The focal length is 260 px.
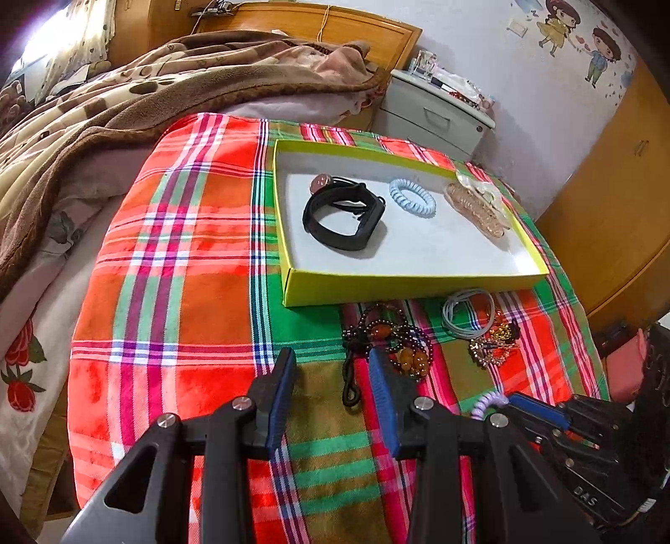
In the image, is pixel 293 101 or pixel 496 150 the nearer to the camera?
pixel 293 101

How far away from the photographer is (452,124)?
0.689 meters

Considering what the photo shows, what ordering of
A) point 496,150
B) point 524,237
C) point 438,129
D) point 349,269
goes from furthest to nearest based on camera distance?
point 496,150
point 438,129
point 524,237
point 349,269

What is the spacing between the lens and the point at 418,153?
12.78 inches

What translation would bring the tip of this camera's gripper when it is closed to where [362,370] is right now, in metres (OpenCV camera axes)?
(0.018, 0.012, 0.009)

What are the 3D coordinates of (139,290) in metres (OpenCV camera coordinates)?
(-0.116, 0.002, 0.125)

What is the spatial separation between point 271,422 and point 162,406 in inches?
2.77

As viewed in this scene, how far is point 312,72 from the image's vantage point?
48.6cm

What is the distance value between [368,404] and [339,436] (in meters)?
0.024

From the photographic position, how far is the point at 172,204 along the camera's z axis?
16.4 centimetres

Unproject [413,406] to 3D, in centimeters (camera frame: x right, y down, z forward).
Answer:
(2.7, 3.9, 7.5)

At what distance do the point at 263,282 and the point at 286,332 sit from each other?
0.035 metres

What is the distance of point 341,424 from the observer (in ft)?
0.394

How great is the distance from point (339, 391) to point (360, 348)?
2.7cm

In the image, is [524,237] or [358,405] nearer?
[358,405]

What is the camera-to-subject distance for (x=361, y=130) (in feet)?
2.621

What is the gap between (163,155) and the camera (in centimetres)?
20.1

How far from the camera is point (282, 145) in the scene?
0.203 meters

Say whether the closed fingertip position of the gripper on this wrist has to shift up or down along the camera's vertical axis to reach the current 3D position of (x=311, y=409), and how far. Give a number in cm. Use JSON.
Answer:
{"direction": "down", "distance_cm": 2.7}

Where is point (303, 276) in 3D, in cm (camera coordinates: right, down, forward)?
(-1.4, -0.5, 12.6)

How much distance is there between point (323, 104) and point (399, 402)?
64.0cm

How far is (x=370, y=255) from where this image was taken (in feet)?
0.614

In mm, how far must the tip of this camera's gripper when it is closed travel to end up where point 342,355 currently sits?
13

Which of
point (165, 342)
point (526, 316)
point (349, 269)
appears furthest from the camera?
point (526, 316)

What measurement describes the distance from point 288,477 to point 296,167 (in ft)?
0.786

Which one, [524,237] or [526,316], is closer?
[526,316]

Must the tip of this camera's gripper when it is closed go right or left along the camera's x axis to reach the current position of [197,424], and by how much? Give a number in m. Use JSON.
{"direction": "left", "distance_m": 0.044}
